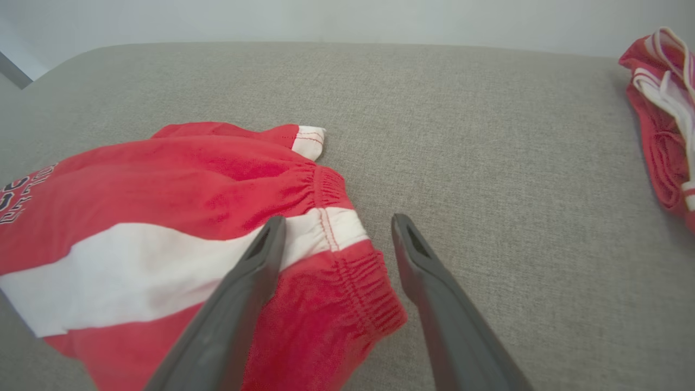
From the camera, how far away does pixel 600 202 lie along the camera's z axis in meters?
0.15

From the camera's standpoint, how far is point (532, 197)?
0.520ft

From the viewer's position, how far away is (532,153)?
6.96 inches

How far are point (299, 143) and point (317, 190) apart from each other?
67 mm

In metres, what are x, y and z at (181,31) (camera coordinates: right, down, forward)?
(-0.349, -0.381, 0.531)

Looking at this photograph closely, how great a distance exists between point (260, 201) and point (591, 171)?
0.671 feet

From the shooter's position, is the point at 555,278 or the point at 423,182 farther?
the point at 423,182

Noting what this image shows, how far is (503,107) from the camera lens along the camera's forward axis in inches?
8.13

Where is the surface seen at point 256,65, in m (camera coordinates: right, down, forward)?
(-0.103, -0.166, 0.290)

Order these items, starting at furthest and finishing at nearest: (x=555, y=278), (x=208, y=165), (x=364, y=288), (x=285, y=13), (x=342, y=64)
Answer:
(x=285, y=13)
(x=342, y=64)
(x=208, y=165)
(x=555, y=278)
(x=364, y=288)

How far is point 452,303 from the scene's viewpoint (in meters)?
0.07

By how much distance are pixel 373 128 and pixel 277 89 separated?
113mm

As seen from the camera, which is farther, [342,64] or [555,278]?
[342,64]

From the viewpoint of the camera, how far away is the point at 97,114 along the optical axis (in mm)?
270

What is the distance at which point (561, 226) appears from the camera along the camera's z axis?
147 millimetres

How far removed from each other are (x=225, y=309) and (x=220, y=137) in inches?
5.05

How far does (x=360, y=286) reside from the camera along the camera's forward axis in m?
0.11

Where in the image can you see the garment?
[163, 216]
